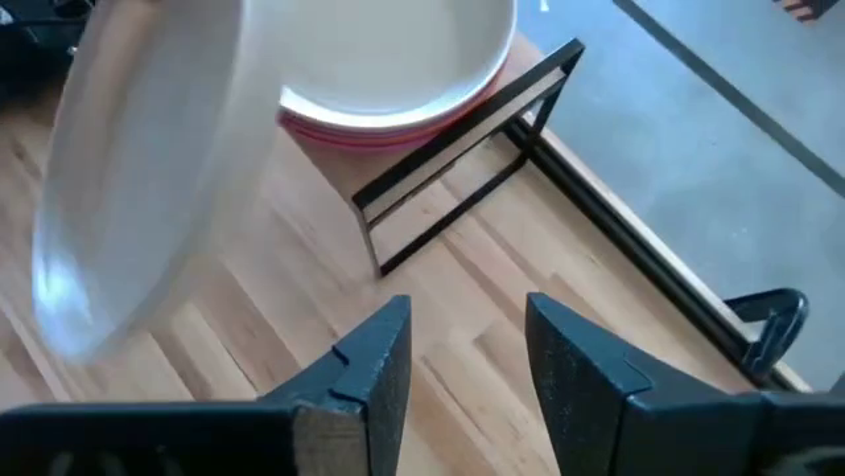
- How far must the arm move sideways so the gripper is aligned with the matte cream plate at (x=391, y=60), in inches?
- About 1.5 in to the left.
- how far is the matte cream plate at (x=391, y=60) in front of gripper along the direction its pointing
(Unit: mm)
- 224 mm ahead.
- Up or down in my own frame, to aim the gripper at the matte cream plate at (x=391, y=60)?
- You'd move up.
